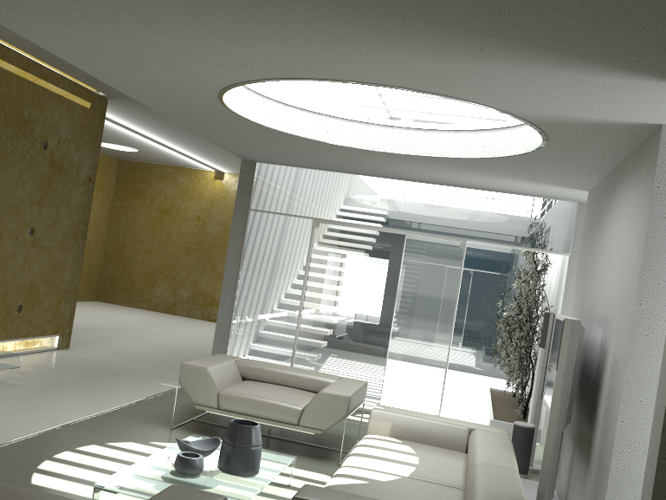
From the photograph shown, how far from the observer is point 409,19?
3.45m

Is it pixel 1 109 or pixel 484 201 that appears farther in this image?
pixel 484 201

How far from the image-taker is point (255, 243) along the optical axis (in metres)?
9.22

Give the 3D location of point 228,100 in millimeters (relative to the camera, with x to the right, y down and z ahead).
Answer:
(-826, -1179, 6021)

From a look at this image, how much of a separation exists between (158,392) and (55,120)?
343 centimetres

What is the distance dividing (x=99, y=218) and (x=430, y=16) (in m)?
14.6

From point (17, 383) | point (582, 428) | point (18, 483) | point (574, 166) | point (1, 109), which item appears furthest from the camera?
point (1, 109)

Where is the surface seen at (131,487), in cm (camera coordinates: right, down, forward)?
(-111, 130, 414)

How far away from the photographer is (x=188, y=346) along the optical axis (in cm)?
1202

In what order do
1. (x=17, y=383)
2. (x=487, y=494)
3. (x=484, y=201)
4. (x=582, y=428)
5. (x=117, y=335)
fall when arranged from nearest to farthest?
(x=487, y=494) < (x=582, y=428) < (x=17, y=383) < (x=484, y=201) < (x=117, y=335)

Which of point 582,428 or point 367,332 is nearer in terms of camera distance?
point 582,428

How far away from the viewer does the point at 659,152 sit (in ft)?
15.3

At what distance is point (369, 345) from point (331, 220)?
4.97 ft

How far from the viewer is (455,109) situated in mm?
6265

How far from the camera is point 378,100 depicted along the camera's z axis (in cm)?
632

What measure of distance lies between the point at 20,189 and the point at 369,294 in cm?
409

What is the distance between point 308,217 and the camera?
29.7 feet

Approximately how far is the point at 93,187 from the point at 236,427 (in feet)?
19.9

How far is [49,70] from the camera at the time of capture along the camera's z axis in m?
8.56

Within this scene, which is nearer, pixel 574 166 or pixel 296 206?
pixel 574 166

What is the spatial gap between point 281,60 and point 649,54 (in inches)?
77.4

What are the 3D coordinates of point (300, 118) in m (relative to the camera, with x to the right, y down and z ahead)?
(-0.29, -1.18, 6.91)

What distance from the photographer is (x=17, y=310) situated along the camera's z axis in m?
8.66
